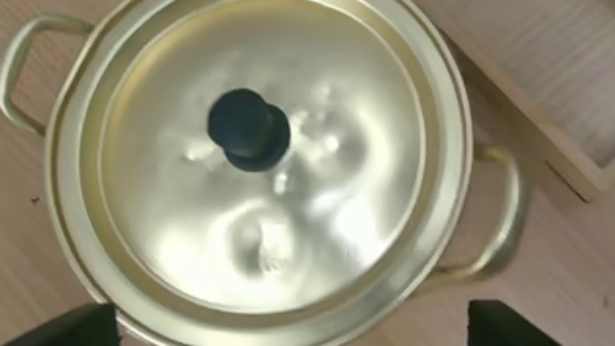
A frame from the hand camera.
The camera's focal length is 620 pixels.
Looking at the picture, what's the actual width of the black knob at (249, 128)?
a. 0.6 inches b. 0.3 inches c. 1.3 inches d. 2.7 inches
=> c
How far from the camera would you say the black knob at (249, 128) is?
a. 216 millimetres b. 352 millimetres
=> a
